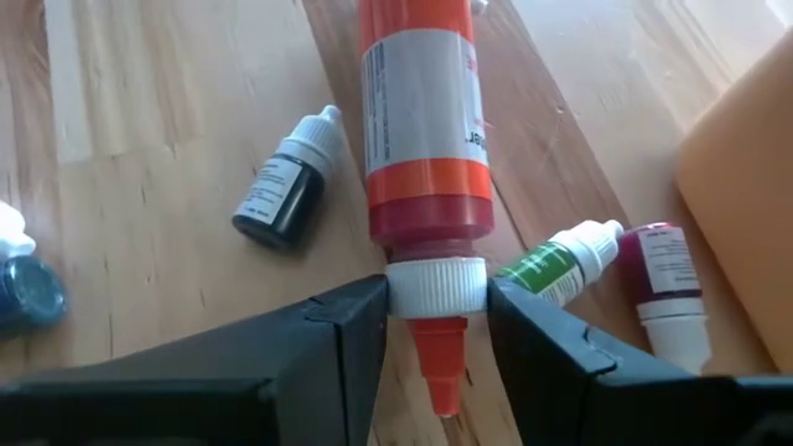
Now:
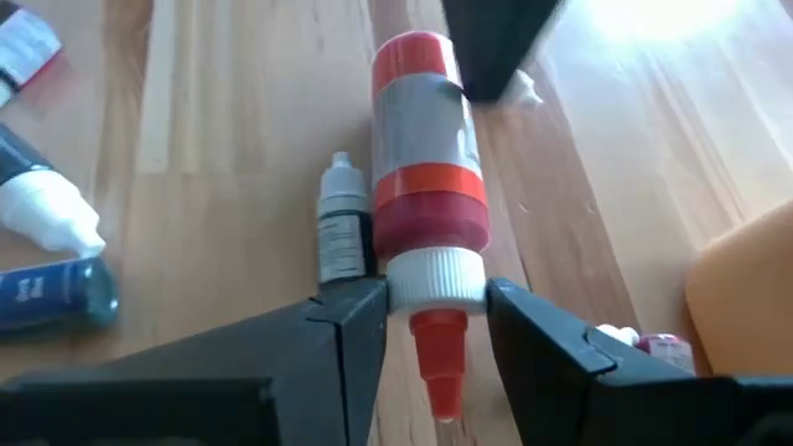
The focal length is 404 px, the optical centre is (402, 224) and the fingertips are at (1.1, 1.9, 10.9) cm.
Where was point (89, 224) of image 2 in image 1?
[14, 229]
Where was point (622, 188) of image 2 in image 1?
[592, 80]
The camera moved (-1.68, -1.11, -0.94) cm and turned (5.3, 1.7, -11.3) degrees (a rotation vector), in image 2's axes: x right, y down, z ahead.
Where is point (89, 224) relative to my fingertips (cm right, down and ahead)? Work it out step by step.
Match in image 1: (14, 229)
Lens distortion: small
Without the rotation = (14, 229) rotated by (-5.3, -1.7, 11.3) degrees = (-5, 187)
Parallax in x = -5 - 89 = -94 px
Pixels from centre = -5 - 402 = -407 px
Depth = (focal length * move right - pixels from centre * move ahead) / parallax = (404 * (-1.68) - (-407) * (-0.94)) / (-94) = (-678.72 - 382.58) / (-94) = -1061.3 / (-94) = 11.3 cm
Right of the camera = (x - centre x) * depth / focal length = (89 - 402) * 11.3 / 404 = -8.8 cm
Down from the camera = (y - centre y) * depth / focal length = (224 - 224) * 11.3 / 404 = 0.0 cm
Offset = (right, down, depth) - fingertips = (-8.8, 0.0, 11.3) - (1.1, 1.9, 10.9) = (-9.9, -1.9, 0.4) cm
Would the fingertips close on that exact spot? no
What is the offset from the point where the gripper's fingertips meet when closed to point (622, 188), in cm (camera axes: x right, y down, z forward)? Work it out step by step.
Match in image 1: (592, 80)
Lens distortion: small
Without the rotation = (592, 80) rotated by (-5.3, -1.7, 11.3) degrees = (593, 159)
Parallax in x = 593 - 622 = -29 px
Pixels from centre = 593 - 402 = 191 px
Depth = (focal length * move right - pixels from centre * move ahead) / parallax = (404 * (-1.68) - 191 * (-0.94)) / (-29) = (-678.72 - (-179.54)) / (-29) = -499.18 / (-29) = 17.2 cm
Right of the camera = (x - centre x) * depth / focal length = (622 - 402) * 17.2 / 404 = 9.4 cm
Down from the camera = (y - centre y) * depth / focal length = (188 - 224) * 17.2 / 404 = -1.5 cm
Offset = (right, down, depth) - fingertips = (9.4, -1.5, 17.2) - (1.1, 1.9, 10.9) = (8.3, -3.4, 6.3) cm
Would the fingertips close on that exact spot? no
